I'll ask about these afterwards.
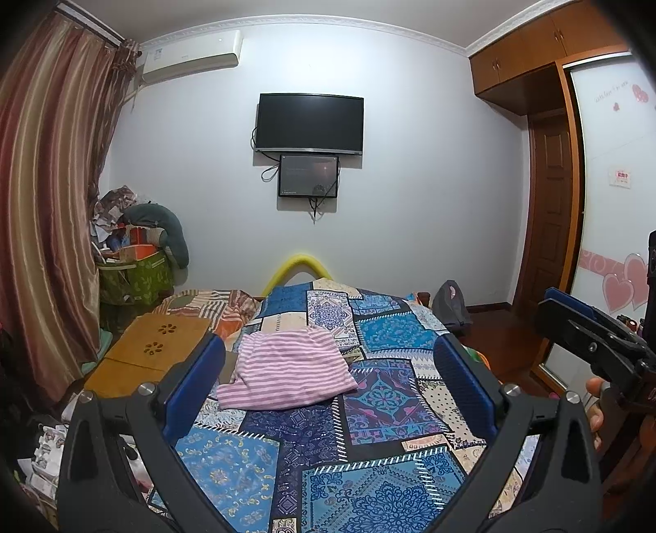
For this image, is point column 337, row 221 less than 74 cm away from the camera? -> no
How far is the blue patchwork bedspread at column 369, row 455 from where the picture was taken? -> 32 cm
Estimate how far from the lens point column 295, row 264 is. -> 177 cm
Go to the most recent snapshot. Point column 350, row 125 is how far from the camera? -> 152 cm
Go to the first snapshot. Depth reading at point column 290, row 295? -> 102 cm
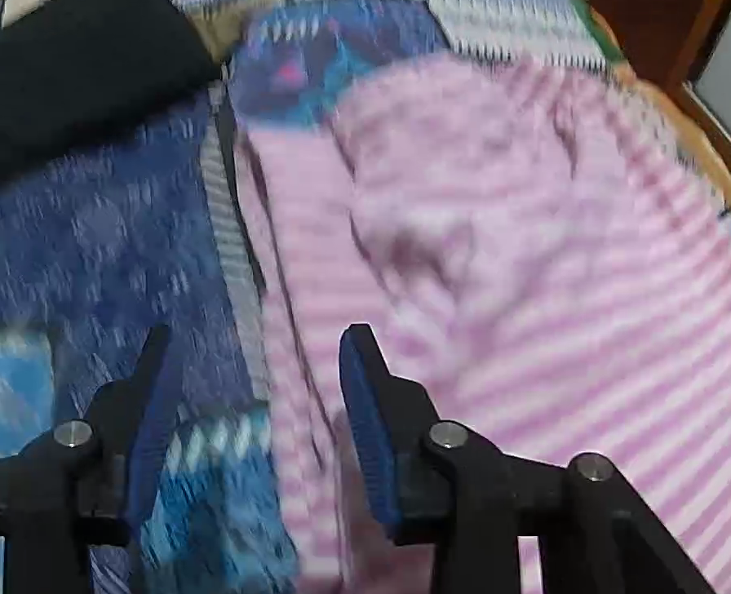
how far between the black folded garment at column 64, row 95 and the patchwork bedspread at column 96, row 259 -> 14 cm
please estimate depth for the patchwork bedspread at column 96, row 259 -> 25 cm
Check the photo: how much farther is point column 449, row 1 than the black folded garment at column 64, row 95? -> 12 cm
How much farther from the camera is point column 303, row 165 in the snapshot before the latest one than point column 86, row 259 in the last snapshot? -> 130 cm
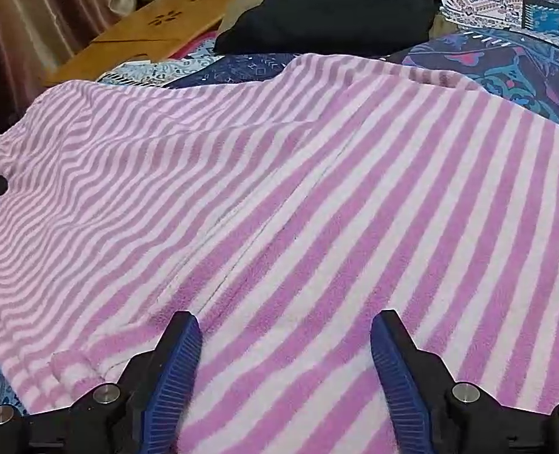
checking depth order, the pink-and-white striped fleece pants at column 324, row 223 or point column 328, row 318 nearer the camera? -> point column 328, row 318
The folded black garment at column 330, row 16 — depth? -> 38 cm
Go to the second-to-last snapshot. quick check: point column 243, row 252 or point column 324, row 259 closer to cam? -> point column 324, row 259
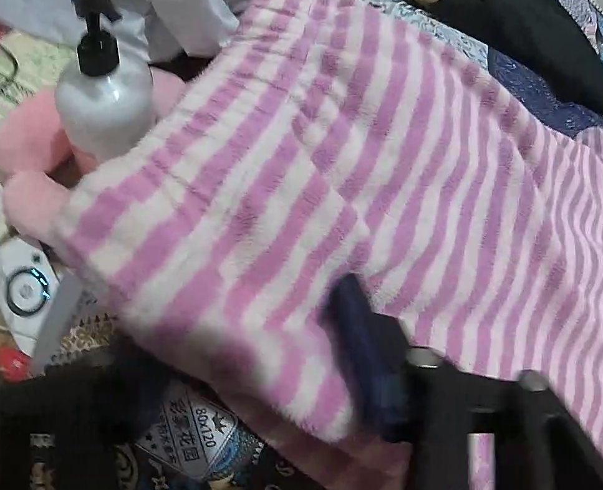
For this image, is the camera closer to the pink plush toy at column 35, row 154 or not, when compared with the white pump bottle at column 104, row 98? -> no
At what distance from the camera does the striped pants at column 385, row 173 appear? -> 13 cm
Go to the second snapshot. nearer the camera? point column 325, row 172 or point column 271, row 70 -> point column 325, row 172
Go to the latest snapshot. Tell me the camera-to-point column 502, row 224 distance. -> 14 cm
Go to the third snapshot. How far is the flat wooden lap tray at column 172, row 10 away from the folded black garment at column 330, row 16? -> 54 cm
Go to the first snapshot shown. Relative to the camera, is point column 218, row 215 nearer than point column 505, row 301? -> yes
